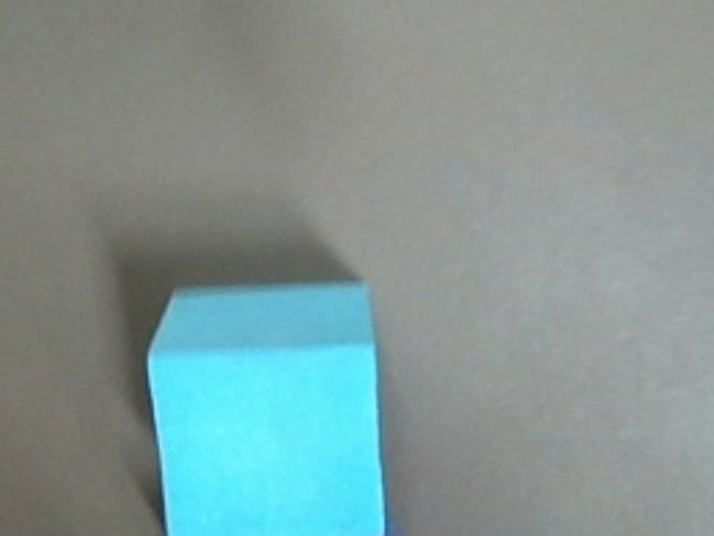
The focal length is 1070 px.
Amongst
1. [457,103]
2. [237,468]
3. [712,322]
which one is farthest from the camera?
[712,322]

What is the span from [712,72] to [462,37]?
0.080 meters

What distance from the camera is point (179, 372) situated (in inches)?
11.09

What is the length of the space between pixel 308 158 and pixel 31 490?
14.4 cm

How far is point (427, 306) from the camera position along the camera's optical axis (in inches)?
13.59

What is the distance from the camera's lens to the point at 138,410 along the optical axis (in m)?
0.352

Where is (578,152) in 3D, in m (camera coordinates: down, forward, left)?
(-0.036, 0.333, -0.070)

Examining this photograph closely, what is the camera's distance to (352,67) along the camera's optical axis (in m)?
0.324

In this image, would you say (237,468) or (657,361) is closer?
(237,468)

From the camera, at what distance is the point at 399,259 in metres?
0.341

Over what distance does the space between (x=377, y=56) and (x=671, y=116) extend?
3.72 inches

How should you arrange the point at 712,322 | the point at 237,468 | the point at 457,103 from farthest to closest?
the point at 712,322 → the point at 457,103 → the point at 237,468

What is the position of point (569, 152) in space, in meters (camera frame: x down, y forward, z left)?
(-0.036, 0.333, -0.068)

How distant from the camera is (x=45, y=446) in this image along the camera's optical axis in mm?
354

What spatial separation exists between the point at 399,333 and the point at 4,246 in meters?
0.126

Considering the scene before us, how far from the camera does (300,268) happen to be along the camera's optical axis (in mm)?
341

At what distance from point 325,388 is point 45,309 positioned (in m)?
0.108

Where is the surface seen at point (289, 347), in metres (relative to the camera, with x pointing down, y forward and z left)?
(0.021, 0.282, 0.017)

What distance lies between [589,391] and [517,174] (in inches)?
3.10

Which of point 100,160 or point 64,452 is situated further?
point 64,452

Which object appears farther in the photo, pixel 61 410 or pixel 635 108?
pixel 61 410

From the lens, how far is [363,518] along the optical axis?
0.292 metres

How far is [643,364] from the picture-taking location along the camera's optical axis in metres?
0.353
